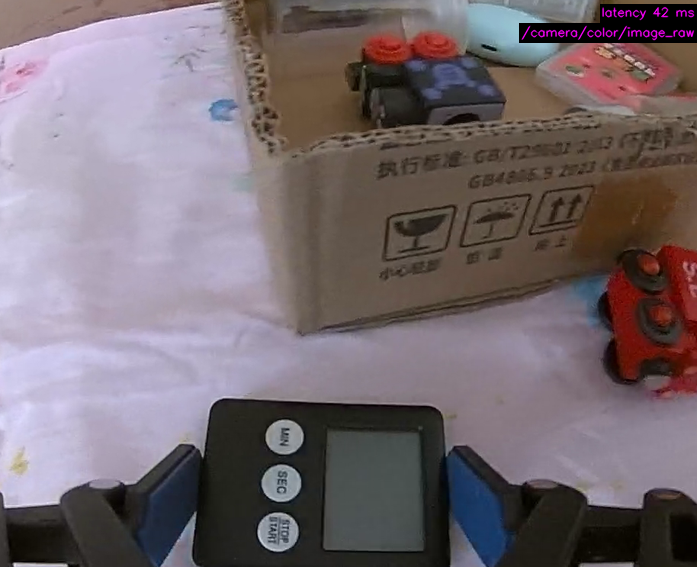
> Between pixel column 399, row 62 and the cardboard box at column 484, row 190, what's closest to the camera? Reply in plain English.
Of pixel column 399, row 62 and the cardboard box at column 484, row 190, nearest the camera position is the cardboard box at column 484, row 190.
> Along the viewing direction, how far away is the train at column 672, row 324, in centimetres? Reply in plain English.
The range from the camera to the train at column 672, row 324 is 15.8 cm.
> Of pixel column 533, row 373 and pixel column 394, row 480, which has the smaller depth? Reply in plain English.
In this photo, of pixel column 533, row 373 and pixel column 394, row 480, the one closer to the camera is pixel column 394, row 480.
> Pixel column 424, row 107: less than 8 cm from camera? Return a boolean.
False
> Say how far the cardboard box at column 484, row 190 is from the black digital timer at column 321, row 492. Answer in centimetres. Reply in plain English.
The distance of the cardboard box at column 484, row 190 from the black digital timer at column 321, row 492 is about 9.1 cm.
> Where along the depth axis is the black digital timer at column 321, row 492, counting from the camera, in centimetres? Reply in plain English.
Relative to the camera, the black digital timer at column 321, row 492 sits at a depth of 14.2 cm.
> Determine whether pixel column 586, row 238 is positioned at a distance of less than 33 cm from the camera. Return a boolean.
True
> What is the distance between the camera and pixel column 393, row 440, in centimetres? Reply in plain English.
In camera coordinates, pixel column 393, row 440 has a depth of 15.2 cm.
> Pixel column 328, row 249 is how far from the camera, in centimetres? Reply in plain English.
From where the picture was taken, pixel column 328, row 249 is about 15.0 cm away.
